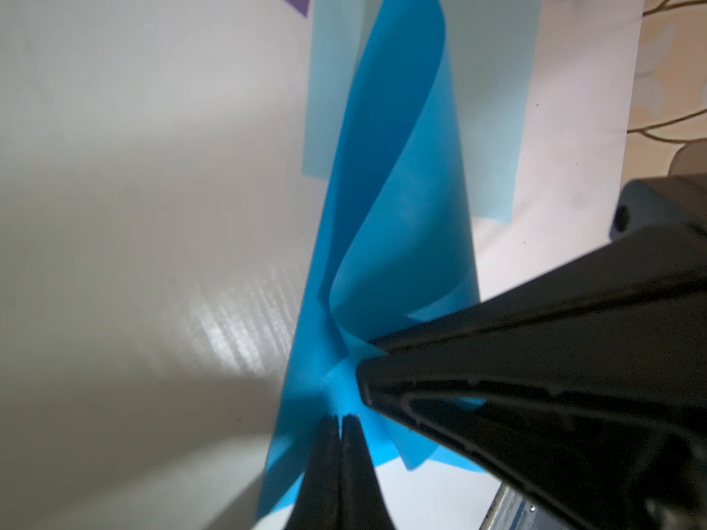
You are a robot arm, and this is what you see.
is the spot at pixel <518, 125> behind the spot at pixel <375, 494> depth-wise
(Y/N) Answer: Y
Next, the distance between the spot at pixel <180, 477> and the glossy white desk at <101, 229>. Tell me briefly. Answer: About 5.6 cm, straight-line.
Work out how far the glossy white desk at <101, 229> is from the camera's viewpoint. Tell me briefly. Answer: About 5.1 cm.
